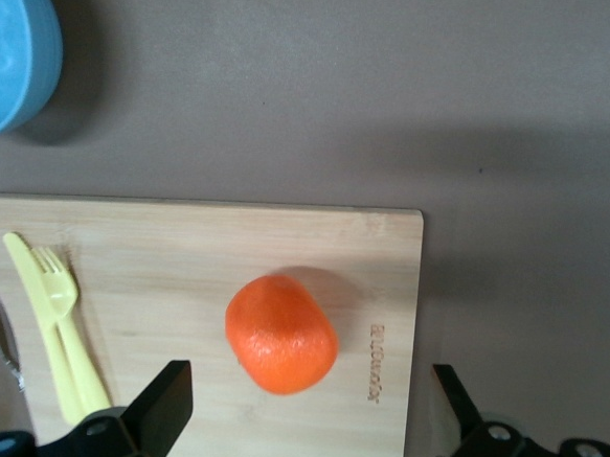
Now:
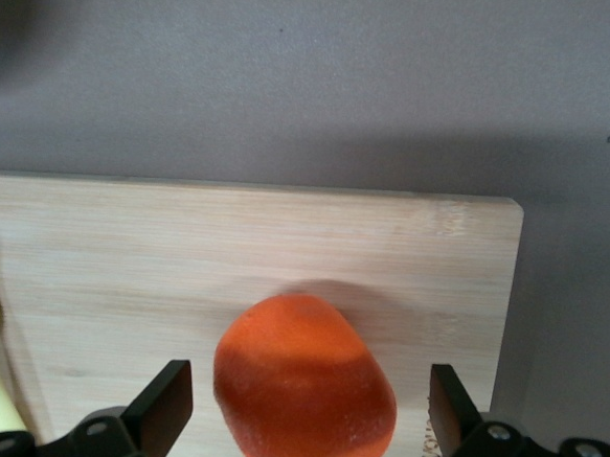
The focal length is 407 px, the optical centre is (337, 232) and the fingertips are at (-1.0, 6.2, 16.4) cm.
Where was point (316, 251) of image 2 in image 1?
[290, 247]
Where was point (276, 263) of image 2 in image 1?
[264, 255]
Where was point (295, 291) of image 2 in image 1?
[277, 274]
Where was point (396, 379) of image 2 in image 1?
[347, 333]
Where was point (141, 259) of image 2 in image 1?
[175, 255]
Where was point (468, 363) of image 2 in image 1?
[395, 321]
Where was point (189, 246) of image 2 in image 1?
[207, 245]
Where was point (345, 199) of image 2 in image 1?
[308, 212]
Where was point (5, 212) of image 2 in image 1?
[83, 225]
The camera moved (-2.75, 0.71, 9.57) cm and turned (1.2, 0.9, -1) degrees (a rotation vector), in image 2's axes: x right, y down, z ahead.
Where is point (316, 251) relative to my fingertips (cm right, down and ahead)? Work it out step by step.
Match in image 1: (290, 247)
Lens distortion: small
Corrected for the turn = (290, 247) rotated by (-1.2, -0.9, 1) degrees = (283, 255)
Parallax in x = 283 − 316 = -33 px
Pixels from centre = 283 − 337 = -54 px
Depth = (focal length × move right − pixels from centre × move ahead) ÷ parallax = (407 × (-2.75) − (-54) × 9.57) ÷ (-33) = (-1119.25 − (-516.78)) ÷ (-33) = -602.47 ÷ (-33) = 18.3 cm
Right of the camera = (x − centre x) × depth ÷ focal length = (316 − 337) × 18.3 ÷ 407 = -0.9 cm
Down from the camera = (y − centre y) × depth ÷ focal length = (251 − 232) × 18.3 ÷ 407 = 0.9 cm
Offset = (right, down, depth) − fingertips = (-0.9, 0.9, 18.3) − (-1.0, 6.2, 16.4) = (0.1, -5.3, 1.9) cm
Between the fingers? no
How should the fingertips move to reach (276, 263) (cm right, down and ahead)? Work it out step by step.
Match in image 1: (264, 255)
Lens distortion: small
Corrected for the turn = (264, 255) rotated by (-1.2, -0.9, 1) degrees = (257, 262)
Parallax in x = 257 − 276 = -19 px
Pixels from centre = 257 − 337 = -80 px
Depth = (focal length × move right − pixels from centre × move ahead) ÷ parallax = (407 × (-2.75) − (-80) × 9.57) ÷ (-19) = (-1119.25 − (-765.6)) ÷ (-19) = -353.65 ÷ (-19) = 18.6 cm
Right of the camera = (x − centre x) × depth ÷ focal length = (276 − 337) × 18.6 ÷ 407 = -2.8 cm
Down from the camera = (y − centre y) × depth ÷ focal length = (263 − 232) × 18.6 ÷ 407 = 1.4 cm
Offset = (right, down, depth) − fingertips = (-2.8, 1.4, 18.6) − (-1.0, 6.2, 16.4) = (-1.8, -4.8, 2.2) cm
Between the fingers? no
